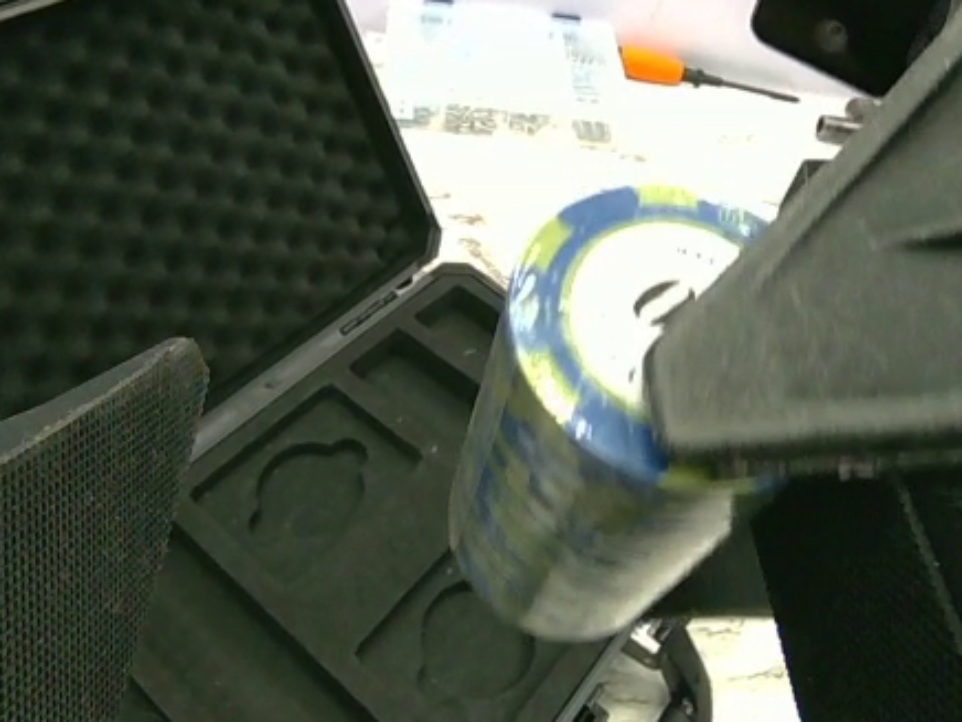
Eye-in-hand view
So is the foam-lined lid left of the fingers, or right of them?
left
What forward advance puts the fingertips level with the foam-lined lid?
about 0.194 m
